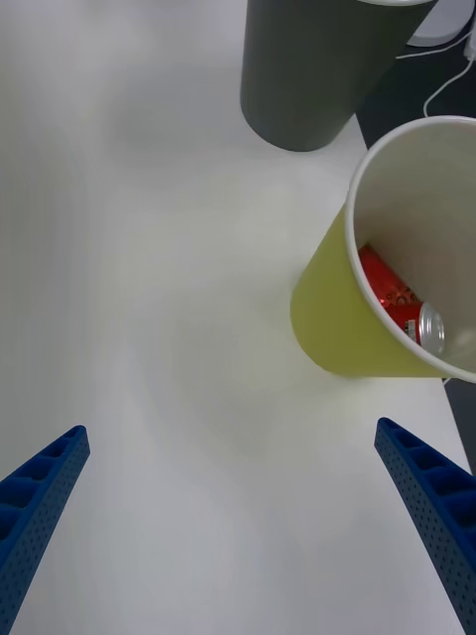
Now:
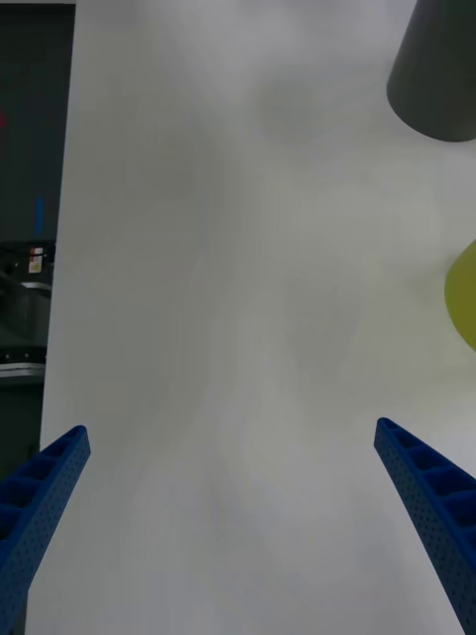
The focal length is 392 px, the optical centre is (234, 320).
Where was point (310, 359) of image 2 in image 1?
[167, 389]
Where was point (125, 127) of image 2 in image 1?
out of view
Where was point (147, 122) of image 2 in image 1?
out of view
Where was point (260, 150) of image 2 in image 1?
[111, 180]
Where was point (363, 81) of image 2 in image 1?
[216, 88]
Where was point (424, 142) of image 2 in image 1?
[276, 152]
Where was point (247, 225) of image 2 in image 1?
[101, 265]
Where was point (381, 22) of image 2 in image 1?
[234, 14]
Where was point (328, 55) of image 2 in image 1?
[180, 58]
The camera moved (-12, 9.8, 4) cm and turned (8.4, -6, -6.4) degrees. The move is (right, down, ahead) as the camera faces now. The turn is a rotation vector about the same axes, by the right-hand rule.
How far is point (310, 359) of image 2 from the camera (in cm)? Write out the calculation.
Match in image 1: (167, 389)
Lens distortion: small
Corrected for the turn = (167, 389) rotated by (-8.4, 6, 6.4) degrees = (196, 443)
Shift in x = 196 - 310 = -114 px
Pixels from centre = 196 - 234 = -38 px
Depth = (focal length * move right - pixels from centre * move ahead) / shift = (392 * (-12) - (-38) * 4) / (-114) = (-4704 - (-152)) / (-114) = -4552 / (-114) = 39.9 cm
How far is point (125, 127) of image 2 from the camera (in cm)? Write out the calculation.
Match in image 1: out of view, so can't triangulate
Depth: about 48.7 cm
